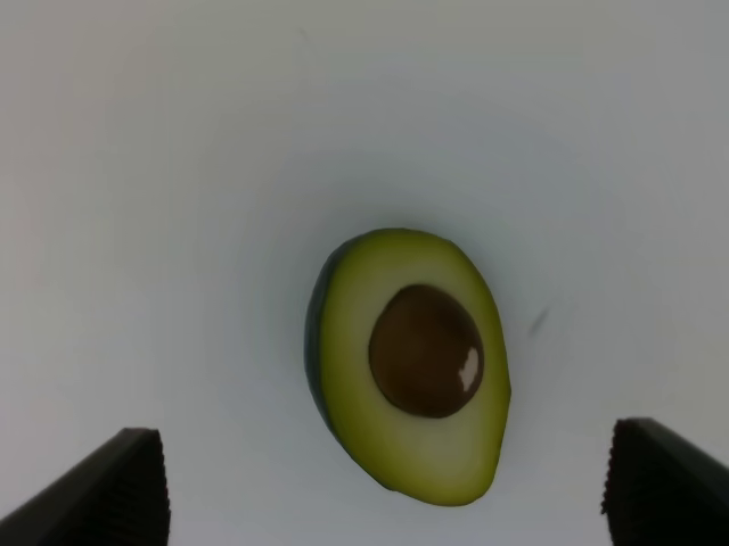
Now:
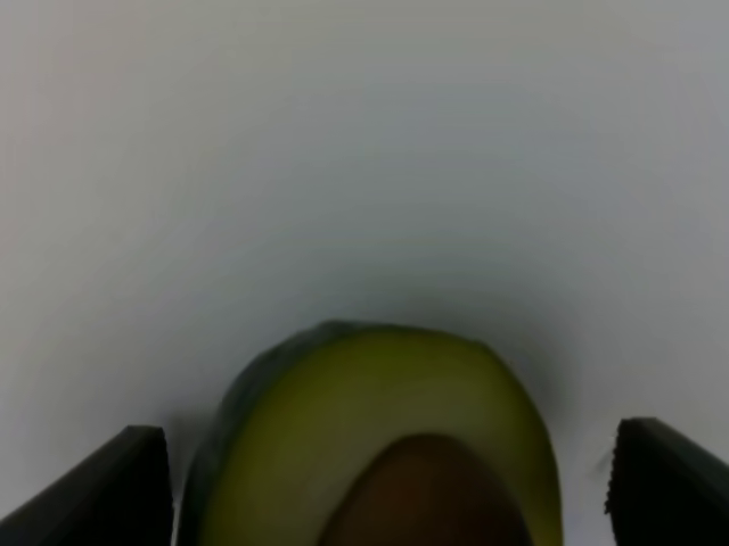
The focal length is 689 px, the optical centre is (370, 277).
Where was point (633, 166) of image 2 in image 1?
[538, 148]
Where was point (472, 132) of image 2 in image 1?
[440, 136]
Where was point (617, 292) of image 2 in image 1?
[537, 223]
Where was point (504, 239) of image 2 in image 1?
[465, 196]
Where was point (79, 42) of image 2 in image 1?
[224, 106]
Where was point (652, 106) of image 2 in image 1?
[544, 112]
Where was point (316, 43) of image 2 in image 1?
[348, 95]
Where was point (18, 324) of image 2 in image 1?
[199, 259]
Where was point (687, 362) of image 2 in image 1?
[586, 263]
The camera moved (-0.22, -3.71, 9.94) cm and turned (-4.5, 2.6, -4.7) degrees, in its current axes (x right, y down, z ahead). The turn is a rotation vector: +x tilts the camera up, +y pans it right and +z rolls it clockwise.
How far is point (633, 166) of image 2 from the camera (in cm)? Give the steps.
Match in image 1: (538, 148)
Lens distortion: small
Corrected for the turn = (538, 148) rotated by (4.5, -2.6, 4.7) degrees = (520, 106)
Disparity in x = 520 - 633 = -113 px
Pixels from centre = 520 - 370 = 150 px
Depth = (focal length * move right - pixels from centre * move ahead) / disparity = (689 * (-0.22) - 150 * 9.94) / (-113) = (-151.58 - 1491) / (-113) = -1642.58 / (-113) = 14.5 cm
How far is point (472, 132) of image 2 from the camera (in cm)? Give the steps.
Match in image 1: (440, 136)
Lens distortion: small
Corrected for the turn = (440, 136) rotated by (4.5, -2.6, 4.7) degrees = (423, 84)
Disparity in x = 423 - 472 = -49 px
Pixels from centre = 423 - 370 = 53 px
Depth = (focal length * move right - pixels from centre * move ahead) / disparity = (689 * (-0.22) - 53 * 9.94) / (-49) = (-151.58 - 526.82) / (-49) = -678.4 / (-49) = 13.8 cm
